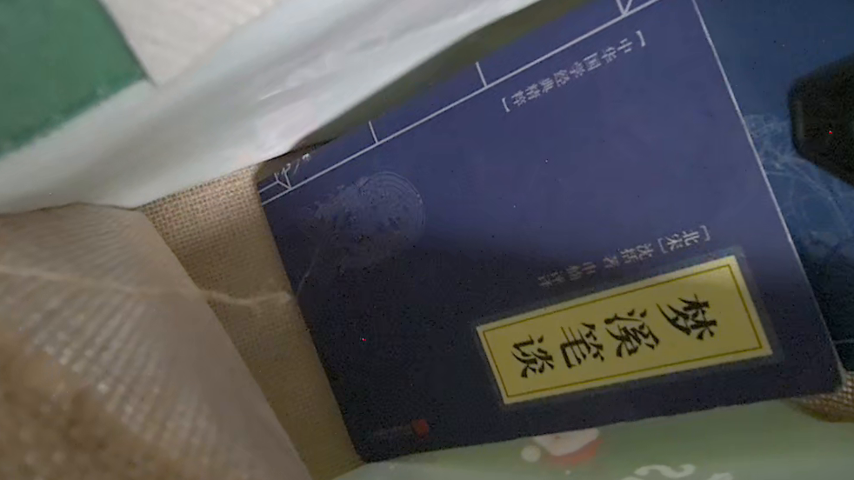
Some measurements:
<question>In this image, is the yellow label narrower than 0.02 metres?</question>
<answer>no</answer>
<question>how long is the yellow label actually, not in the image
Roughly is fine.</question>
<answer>0.09 metres</answer>
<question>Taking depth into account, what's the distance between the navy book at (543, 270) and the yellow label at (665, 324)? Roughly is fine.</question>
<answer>0.04 metres</answer>
